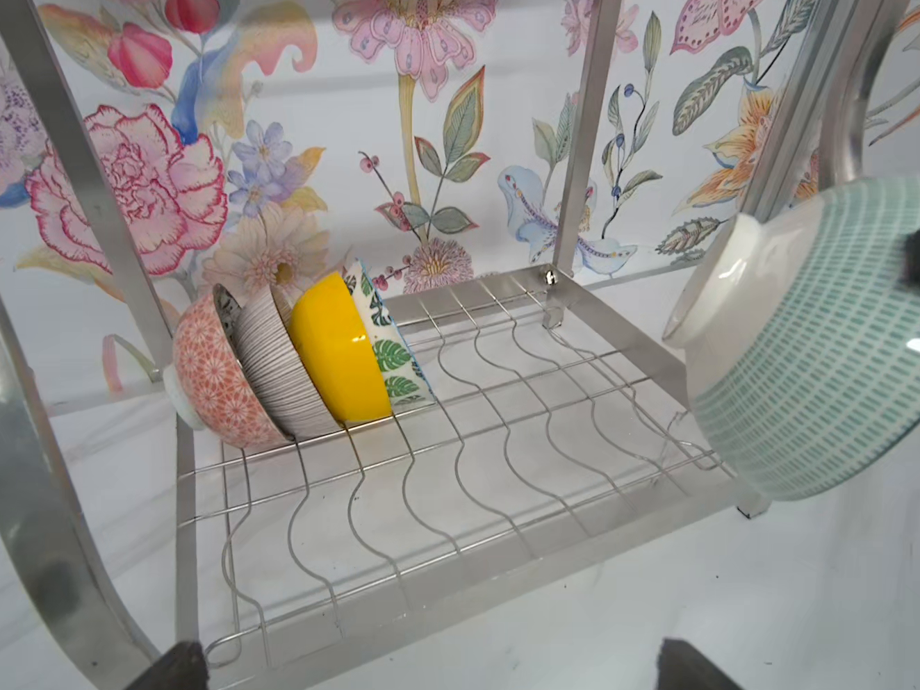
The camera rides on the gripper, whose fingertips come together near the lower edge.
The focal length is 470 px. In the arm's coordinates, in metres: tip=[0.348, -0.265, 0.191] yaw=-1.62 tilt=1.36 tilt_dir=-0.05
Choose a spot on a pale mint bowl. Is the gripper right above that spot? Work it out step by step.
Pale mint bowl: at (818, 376)
Going straight down, the gripper lands: below the image
Offset right in the image ≈ 0.109 m
Offset up in the image ≈ 0.064 m
Image right, in the arm's axes = (cos(yaw), sin(yaw)) = (cos(-1.62), sin(-1.62)) = (-0.049, -0.999)
Image up, in the arm's axes = (-sin(yaw), cos(yaw)) = (0.999, -0.049)
Move = offset right × image right + offset up × image up = 0.109 × (-0.049, -0.999) + 0.064 × (0.999, -0.049) = (0.059, -0.112) m
Target = tip + move = (0.348, -0.265) + (0.059, -0.112) = (0.407, -0.377) m
Distance to move = √(0.059² + (-0.112)²) = 0.127 m
Lined up (within 0.02 m)? 0.127 ≥ 0.02, so no
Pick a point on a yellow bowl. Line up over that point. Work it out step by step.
Yellow bowl: at (335, 351)
Going straight down, the gripper lands: below the image
Offset right in the image ≈ -0.064 m
Offset up in the image ≈ 0.217 m
Image right, in the arm's axes = (cos(yaw), sin(yaw)) = (cos(-1.62), sin(-1.62)) = (-0.049, -0.999)
Image up, in the arm's axes = (-sin(yaw), cos(yaw)) = (0.999, -0.049)
Move = offset right × image right + offset up × image up = -0.064 × (-0.049, -0.999) + 0.217 × (0.999, -0.049) = (0.220, 0.053) m
Target = tip + move = (0.348, -0.265) + (0.220, 0.053) = (0.568, -0.212) m
Distance to move = √(0.220² + 0.053²) = 0.226 m
Lined up before moving (within 0.02 m)? 0.226 ≥ 0.02, so no
